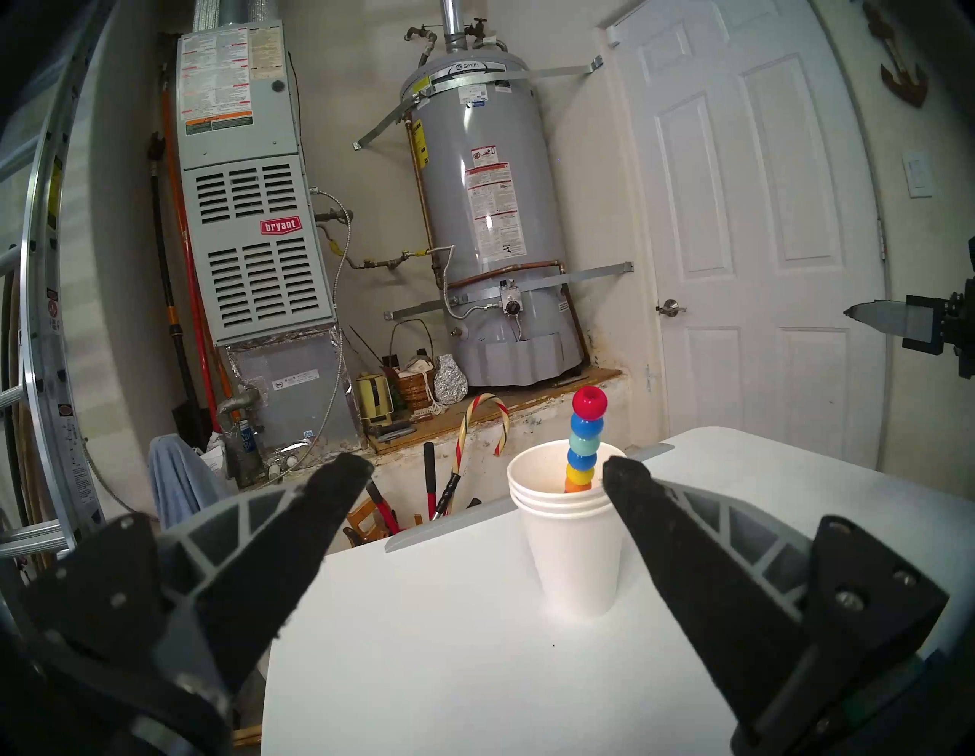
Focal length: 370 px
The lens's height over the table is 25.6 cm.
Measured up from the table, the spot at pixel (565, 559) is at 6.5 cm.
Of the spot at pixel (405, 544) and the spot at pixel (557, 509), the spot at pixel (405, 544) is lower.
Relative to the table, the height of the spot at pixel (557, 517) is 10.5 cm.
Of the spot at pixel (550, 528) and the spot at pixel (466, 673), the spot at pixel (466, 673) is lower.
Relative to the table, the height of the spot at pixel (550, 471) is 10.5 cm.
